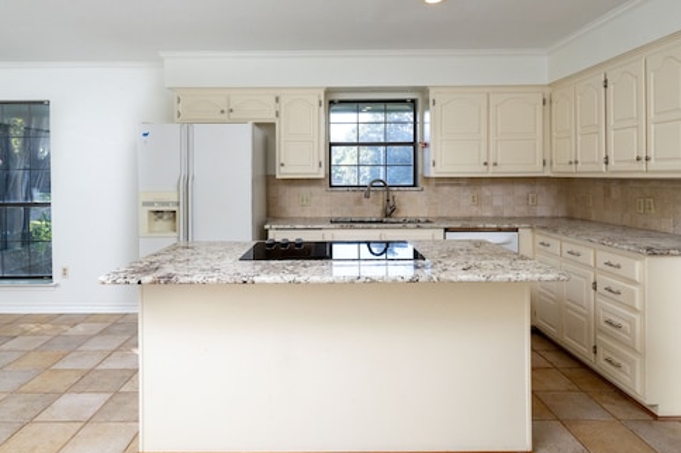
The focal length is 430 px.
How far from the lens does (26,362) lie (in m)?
3.03

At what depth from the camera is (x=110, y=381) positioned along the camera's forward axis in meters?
2.75

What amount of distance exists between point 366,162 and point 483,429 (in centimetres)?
279

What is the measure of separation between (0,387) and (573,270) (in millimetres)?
3793

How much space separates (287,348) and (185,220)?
1798 millimetres

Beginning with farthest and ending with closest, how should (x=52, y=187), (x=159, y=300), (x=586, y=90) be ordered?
(x=52, y=187), (x=586, y=90), (x=159, y=300)

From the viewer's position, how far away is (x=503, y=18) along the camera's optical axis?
2.98 meters

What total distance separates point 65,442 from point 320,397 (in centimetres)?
129

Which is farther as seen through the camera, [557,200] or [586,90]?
[557,200]

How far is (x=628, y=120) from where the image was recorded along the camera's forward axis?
9.46ft

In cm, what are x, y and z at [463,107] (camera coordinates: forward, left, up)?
(382, -109, 107)

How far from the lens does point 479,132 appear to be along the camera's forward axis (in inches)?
151

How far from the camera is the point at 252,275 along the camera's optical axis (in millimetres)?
1659

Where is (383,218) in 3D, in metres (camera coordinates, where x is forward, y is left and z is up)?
(4.15, -0.40, 0.08)

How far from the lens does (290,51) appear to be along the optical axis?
360 centimetres

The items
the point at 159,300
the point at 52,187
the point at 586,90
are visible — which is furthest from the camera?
the point at 52,187

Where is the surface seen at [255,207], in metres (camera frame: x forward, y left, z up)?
(3.53, 0.71, 0.16)

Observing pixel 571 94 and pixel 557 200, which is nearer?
pixel 571 94

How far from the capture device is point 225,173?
3.33 m

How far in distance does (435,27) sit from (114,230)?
3413 mm

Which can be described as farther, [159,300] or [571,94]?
[571,94]

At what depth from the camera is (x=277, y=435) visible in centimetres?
198

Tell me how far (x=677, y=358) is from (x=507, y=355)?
1.12 metres
